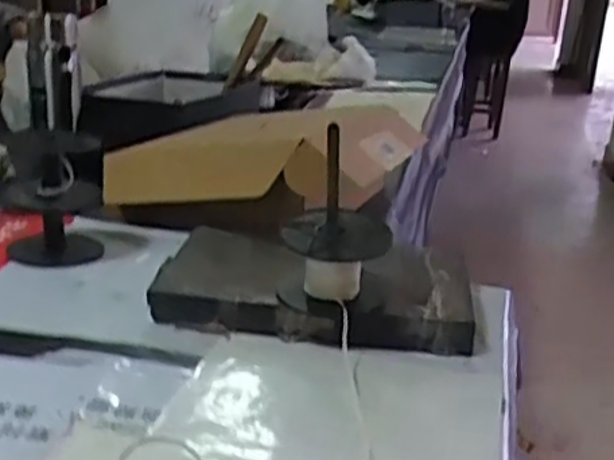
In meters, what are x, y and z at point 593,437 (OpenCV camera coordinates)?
(0.767, 0.557, 2.220)

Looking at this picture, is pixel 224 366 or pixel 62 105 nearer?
pixel 224 366

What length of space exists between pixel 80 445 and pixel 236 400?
127 mm

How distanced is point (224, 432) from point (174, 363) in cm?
11.6

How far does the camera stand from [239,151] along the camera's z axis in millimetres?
1063

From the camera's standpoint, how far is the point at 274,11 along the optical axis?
211.7 centimetres

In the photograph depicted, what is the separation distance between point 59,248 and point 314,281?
0.939ft

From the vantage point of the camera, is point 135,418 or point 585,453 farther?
point 585,453

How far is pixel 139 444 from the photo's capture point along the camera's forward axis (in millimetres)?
584

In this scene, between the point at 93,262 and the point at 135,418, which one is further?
the point at 93,262

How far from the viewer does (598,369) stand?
8.553ft

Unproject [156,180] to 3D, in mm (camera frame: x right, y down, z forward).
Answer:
(-190, -62, 1081)

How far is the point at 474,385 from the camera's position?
73.2 cm

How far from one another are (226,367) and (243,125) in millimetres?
497

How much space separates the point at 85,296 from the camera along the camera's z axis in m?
0.811

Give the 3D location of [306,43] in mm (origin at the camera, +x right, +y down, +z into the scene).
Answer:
(-1, -495, 2285)

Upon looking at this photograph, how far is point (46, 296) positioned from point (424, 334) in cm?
35.7

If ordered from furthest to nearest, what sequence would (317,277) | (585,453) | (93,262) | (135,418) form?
(585,453)
(93,262)
(317,277)
(135,418)

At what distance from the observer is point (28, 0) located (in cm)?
178.5

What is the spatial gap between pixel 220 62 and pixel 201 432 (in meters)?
1.572

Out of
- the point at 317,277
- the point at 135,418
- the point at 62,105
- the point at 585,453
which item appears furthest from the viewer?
the point at 585,453

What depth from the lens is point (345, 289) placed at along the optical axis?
79.4 cm

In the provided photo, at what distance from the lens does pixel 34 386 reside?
25.06 inches
